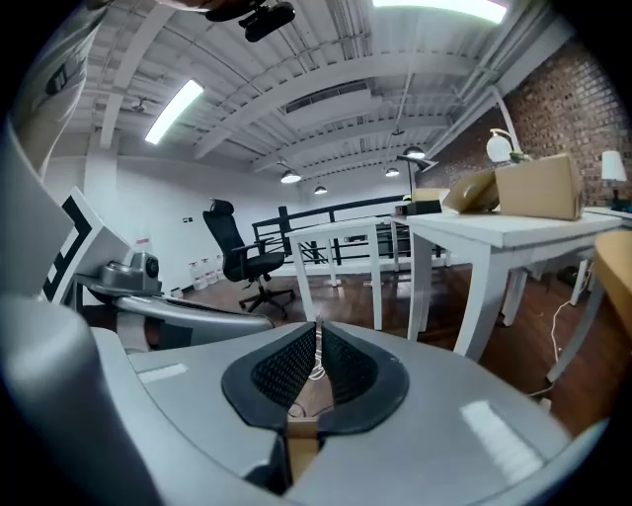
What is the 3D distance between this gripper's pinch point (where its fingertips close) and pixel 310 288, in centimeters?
177.1

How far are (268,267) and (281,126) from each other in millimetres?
3135

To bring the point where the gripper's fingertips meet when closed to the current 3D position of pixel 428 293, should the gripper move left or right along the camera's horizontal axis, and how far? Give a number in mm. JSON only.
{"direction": "right", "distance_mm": 620}

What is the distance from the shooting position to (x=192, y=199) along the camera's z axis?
2.391 m

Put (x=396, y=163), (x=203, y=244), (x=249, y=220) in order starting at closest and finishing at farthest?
1. (x=203, y=244)
2. (x=249, y=220)
3. (x=396, y=163)

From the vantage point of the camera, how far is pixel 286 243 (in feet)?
11.066

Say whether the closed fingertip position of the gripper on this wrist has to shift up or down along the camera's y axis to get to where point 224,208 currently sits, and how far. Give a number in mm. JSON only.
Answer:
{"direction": "up", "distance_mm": 475}

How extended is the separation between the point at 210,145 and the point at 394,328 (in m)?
3.778

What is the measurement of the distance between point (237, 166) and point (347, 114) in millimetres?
3070

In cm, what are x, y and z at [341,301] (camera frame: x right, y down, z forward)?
(22.7, 51.3, 139.2)

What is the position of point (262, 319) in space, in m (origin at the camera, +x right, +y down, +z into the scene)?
(-0.042, 0.053, 0.101)

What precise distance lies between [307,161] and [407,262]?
457.3 cm

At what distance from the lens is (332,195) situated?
5506 millimetres

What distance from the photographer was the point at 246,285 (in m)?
2.260

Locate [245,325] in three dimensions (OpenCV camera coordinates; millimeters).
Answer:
(-50, 53, 90)

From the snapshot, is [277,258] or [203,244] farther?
[203,244]

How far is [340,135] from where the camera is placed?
299.5 centimetres

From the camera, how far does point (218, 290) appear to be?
2.193 m

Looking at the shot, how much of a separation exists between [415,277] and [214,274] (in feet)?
10.809

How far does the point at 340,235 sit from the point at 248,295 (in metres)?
1.590

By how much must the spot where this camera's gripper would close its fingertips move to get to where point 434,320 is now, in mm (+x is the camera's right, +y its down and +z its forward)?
(844, 457, 730)

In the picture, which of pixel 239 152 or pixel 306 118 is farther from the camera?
pixel 239 152

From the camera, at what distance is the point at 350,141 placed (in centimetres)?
367.3

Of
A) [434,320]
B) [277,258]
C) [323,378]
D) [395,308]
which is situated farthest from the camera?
[277,258]

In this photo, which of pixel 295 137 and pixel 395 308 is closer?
pixel 395 308

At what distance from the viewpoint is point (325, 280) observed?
199.2 centimetres

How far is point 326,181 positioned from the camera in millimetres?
5470
